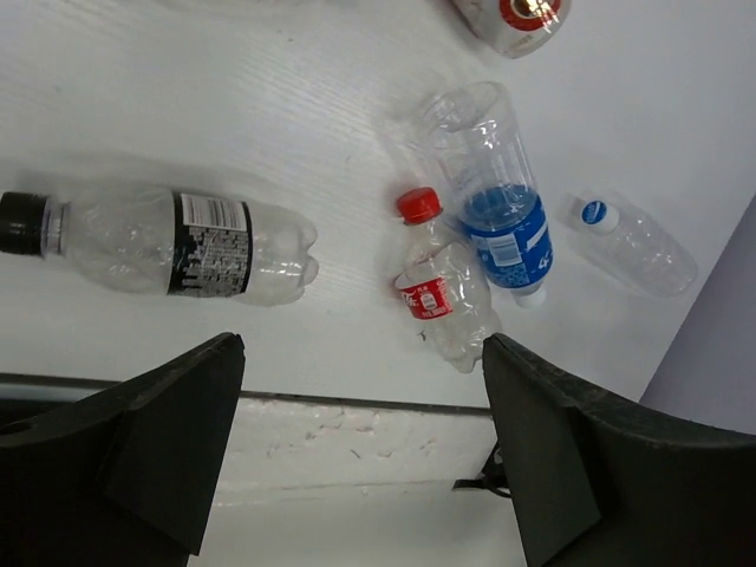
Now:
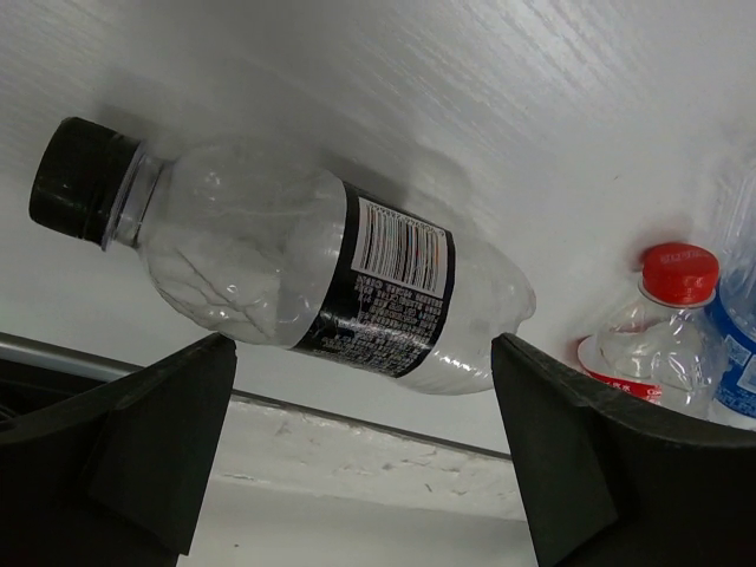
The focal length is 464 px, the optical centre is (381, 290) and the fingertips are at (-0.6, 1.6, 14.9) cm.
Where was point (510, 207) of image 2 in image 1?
[292, 190]
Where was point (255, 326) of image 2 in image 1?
[143, 273]
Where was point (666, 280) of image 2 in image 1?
[410, 209]
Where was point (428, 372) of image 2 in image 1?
[257, 283]
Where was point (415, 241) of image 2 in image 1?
[220, 207]
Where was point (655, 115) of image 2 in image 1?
[347, 118]
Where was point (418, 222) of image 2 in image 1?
[221, 199]
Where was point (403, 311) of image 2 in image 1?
[224, 241]
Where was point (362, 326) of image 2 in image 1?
[202, 255]
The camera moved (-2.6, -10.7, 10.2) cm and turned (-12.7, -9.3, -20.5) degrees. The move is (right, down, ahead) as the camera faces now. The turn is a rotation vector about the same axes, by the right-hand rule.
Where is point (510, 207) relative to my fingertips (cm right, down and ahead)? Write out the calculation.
Same point in image 1: (292, 190)
Lens distortion: small
Corrected for the turn = (292, 190) rotated by (12.7, 9.3, 20.5) degrees = (425, 65)
Parallax in y = 65 - 207 = -142 px
Pixels from centre = 65 - 290 = -225 px
Depth = (focal length × move down - pixels from centre × move ahead) / parallax = (464 × (-10.7) - (-225) × 10.2) / (-142) = (-4964.8 - (-2295)) / (-142) = -2669.8 / (-142) = 18.8 cm
Right of the camera = (x - centre x) × depth / focal length = (510 - 381) × 18.8 / 464 = 5.2 cm
Down from the camera = (y - centre y) × depth / focal length = (207 - 290) × 18.8 / 464 = -3.4 cm
From the fingertips = (right, down, depth) - fingertips = (5.2, -3.4, 18.8) - (-0.6, 1.6, 14.9) = (5.8, -5.0, 3.9) cm
Between the fingers? no
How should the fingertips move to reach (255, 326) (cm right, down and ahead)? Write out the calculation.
Same point in image 1: (143, 273)
Lens distortion: small
Corrected for the turn = (143, 273) rotated by (12.7, 9.3, 20.5) degrees = (259, 105)
Parallax in y = 105 - 326 = -221 px
Pixels from centre = 105 - 290 = -185 px
Depth = (focal length × move down - pixels from centre × move ahead) / parallax = (464 × (-10.7) - (-185) × 10.2) / (-221) = (-4964.8 - (-1887)) / (-221) = -3077.8 / (-221) = 13.9 cm
Right of the camera = (x - centre x) × depth / focal length = (255 - 381) × 13.9 / 464 = -3.8 cm
Down from the camera = (y - centre y) × depth / focal length = (326 - 290) × 13.9 / 464 = 1.1 cm
From the fingertips = (right, down, depth) - fingertips = (-3.8, 1.1, 13.9) - (-0.6, 1.6, 14.9) = (-3.2, -0.5, -1.0) cm
Between the fingers? maybe
